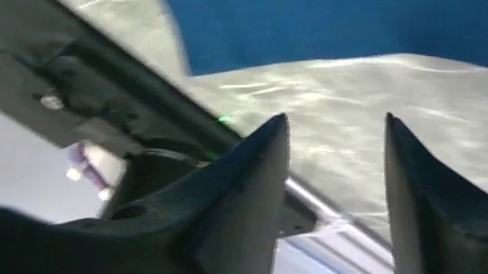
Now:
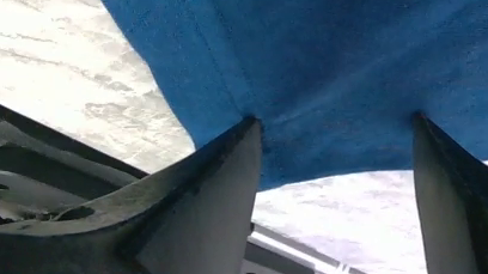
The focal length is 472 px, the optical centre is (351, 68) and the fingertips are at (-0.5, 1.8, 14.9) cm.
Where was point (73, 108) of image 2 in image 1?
[107, 7]
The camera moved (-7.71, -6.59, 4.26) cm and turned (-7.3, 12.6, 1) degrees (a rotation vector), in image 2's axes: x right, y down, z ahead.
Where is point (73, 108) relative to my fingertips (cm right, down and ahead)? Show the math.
Match in image 1: (107, 7)
Lens distortion: small
Without the rotation = (107, 7) rotated by (7.3, -12.6, -1) degrees = (-56, -65)
Disparity in y = -65 - 108 = -173 px
Pixels from centre = -65 - 68 = -133 px
Depth = (focal length * move down - pixels from centre * move ahead) / disparity = (472 * (-6.59) - (-133) * 4.26) / (-173) = (-3110.48 - (-566.58)) / (-173) = -2543.9 / (-173) = 14.7 cm
Right of the camera: about -8.8 cm
Down from the camera: about 1.3 cm
From the fingertips = (right, down, depth) - fingertips = (-8.8, 1.3, 14.7) - (-0.5, 1.8, 14.9) = (-8.3, -0.5, -0.2) cm
If I closed now, would that point be between the fingertips? no
